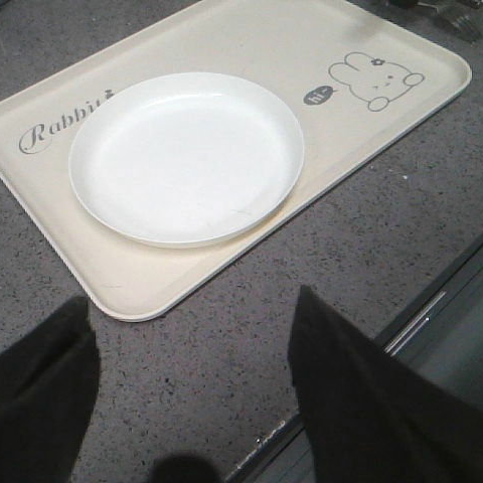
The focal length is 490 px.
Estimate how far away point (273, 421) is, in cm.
27.9
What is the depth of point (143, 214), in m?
0.368
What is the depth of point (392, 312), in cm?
31.2
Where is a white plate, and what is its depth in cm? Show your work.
Location: (187, 158)
Edge pixels: (69, 159), (302, 159)
Size in pixels = 302 - 69 = 233 px
True size ≈ 18.0 cm
Depth = focal length · true size / size in pixels = 490 · 18.0 / 233 = 37.9 cm
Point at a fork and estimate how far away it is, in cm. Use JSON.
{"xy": [462, 19], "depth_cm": 48.4}
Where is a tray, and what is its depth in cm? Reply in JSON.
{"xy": [356, 77], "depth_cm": 44.3}
